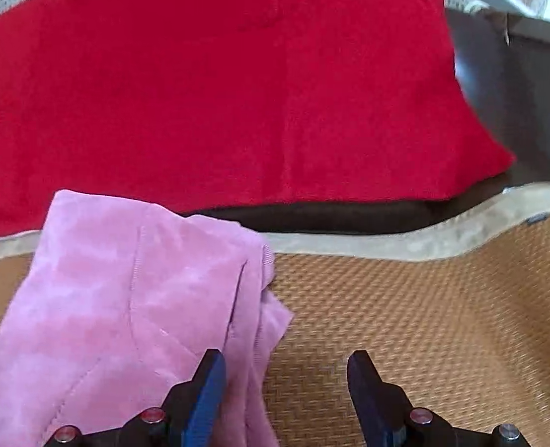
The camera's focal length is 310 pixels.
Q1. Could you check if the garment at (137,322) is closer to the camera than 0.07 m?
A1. No

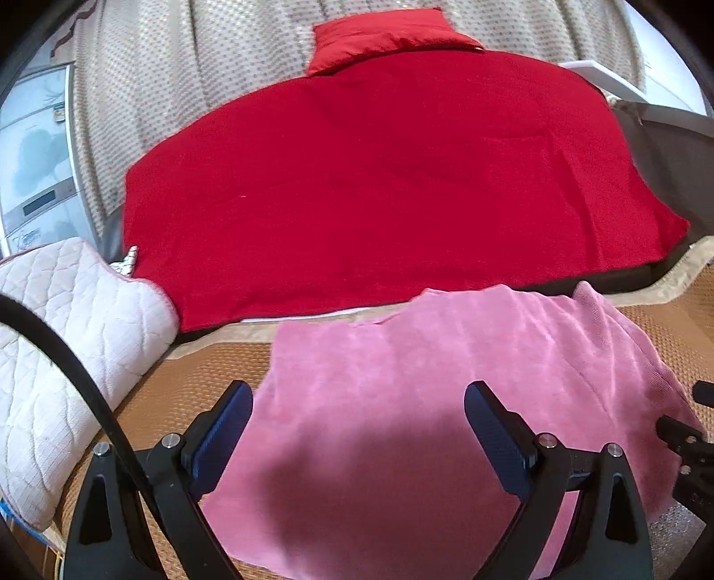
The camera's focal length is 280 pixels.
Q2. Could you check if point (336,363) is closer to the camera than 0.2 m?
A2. No

